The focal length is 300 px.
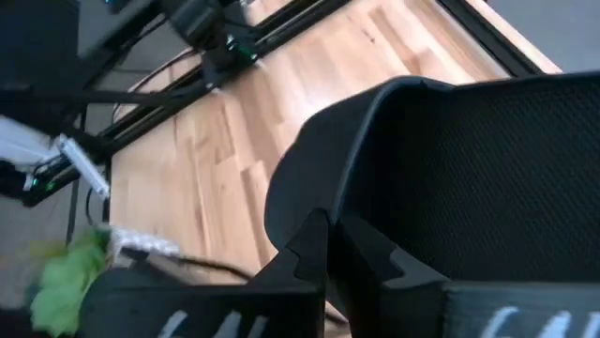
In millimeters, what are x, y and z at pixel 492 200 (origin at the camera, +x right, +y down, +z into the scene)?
(84, 13, 137)

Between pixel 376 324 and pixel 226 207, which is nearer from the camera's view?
pixel 376 324

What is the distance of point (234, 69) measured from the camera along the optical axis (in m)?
0.606

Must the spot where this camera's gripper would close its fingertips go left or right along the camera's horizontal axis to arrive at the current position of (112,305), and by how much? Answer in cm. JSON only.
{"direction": "left", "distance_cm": 3.3}

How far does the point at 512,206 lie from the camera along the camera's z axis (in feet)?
0.434

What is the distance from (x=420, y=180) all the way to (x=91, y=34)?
1.056 m

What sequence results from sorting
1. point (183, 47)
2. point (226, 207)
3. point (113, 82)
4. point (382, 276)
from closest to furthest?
point (382, 276), point (226, 207), point (183, 47), point (113, 82)

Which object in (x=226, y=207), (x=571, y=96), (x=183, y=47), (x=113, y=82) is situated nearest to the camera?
(x=571, y=96)

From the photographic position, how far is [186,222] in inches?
20.63

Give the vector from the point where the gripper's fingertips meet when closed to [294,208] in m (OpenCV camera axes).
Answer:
(-0.015, -0.002, 0.027)

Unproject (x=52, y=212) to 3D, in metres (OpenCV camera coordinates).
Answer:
(-0.597, 0.098, 0.711)

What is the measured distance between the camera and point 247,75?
60.2 centimetres

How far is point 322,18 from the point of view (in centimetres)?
57.6

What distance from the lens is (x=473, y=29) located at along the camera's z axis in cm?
42.5

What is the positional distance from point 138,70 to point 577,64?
2.866ft

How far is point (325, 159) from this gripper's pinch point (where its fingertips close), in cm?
3.2

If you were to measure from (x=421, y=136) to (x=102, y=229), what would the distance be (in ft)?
1.377

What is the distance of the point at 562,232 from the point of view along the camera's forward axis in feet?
0.400

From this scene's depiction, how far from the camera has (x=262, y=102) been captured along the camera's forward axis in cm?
55.7

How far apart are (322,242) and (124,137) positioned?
0.737 m

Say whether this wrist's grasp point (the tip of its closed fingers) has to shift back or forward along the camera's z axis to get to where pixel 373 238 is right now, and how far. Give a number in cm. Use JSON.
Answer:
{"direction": "back", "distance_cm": 2.9}

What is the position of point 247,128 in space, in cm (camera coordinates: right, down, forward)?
(-10.4, -7.7, 54.7)

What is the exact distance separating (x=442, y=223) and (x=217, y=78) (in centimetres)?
55.8

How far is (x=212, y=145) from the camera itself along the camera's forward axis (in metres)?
0.570

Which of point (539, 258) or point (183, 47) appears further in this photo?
point (183, 47)

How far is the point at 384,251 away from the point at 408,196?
91 millimetres

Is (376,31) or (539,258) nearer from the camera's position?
(539,258)
